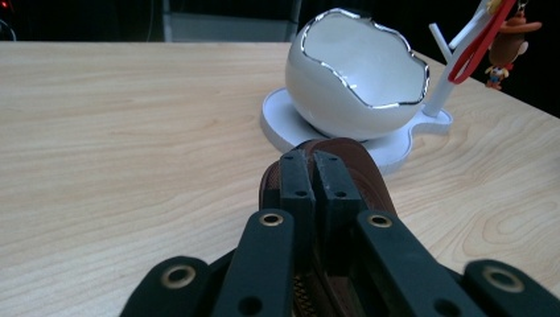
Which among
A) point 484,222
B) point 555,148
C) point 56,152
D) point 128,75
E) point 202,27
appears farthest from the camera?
point 202,27

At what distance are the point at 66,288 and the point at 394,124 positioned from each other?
0.261 metres

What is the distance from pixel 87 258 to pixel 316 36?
0.841ft

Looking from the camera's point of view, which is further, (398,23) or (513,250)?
(398,23)

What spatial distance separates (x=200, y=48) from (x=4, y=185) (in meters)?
0.334

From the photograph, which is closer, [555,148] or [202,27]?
[555,148]

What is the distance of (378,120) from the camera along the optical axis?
0.245m

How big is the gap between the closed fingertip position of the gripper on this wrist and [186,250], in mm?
111

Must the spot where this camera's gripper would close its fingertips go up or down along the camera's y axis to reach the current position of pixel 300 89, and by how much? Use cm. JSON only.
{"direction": "up", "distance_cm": 6.8}

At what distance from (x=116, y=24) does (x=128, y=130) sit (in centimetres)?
136.3

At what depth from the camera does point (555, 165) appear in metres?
0.353

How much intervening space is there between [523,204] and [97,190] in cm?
38.0

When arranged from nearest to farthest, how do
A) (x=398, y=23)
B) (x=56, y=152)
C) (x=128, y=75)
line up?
(x=56, y=152) < (x=128, y=75) < (x=398, y=23)

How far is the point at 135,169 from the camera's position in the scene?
0.753 feet

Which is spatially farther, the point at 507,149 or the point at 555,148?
the point at 555,148

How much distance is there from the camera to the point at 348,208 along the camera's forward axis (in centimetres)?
7.8

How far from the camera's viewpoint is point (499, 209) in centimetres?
26.8

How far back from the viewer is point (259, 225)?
0.070 metres

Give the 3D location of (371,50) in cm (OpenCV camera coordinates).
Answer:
(9.9, -11.7, 30.9)

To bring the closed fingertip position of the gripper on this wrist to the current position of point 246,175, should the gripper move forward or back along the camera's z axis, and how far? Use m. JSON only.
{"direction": "forward", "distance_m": 0.133}

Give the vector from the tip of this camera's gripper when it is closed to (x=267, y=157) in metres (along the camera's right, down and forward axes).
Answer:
(-0.022, -0.008, 0.157)

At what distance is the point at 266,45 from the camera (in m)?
0.523

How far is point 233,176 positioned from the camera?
9.57 inches

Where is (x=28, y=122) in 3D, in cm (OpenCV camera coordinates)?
(-22.2, -3.2, 25.0)

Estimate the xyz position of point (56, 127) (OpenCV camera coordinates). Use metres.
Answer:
(-0.198, -0.028, 0.252)

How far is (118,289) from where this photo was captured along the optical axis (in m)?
0.158

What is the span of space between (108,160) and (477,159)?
38.3cm
